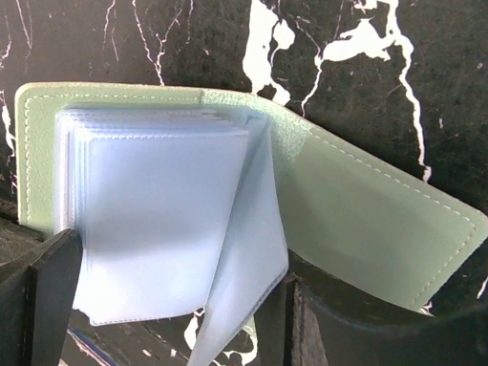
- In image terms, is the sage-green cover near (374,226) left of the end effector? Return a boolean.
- false
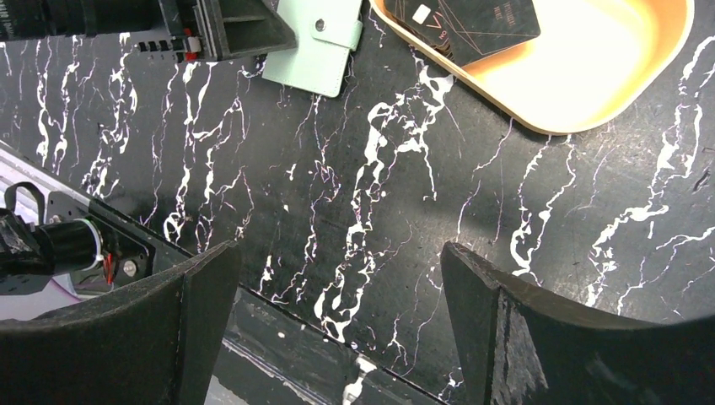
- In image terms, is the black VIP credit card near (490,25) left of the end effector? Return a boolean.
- false
